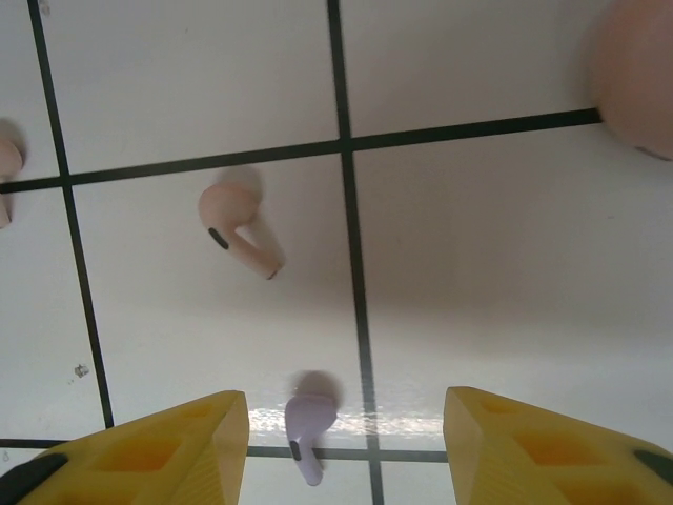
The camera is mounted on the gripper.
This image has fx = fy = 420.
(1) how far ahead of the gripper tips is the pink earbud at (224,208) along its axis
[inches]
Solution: 1.9 in along the approach axis.
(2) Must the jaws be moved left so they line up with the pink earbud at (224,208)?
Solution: Yes
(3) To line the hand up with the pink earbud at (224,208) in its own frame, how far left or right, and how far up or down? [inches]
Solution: Shift 1.4 in to the left and 1.2 in up.
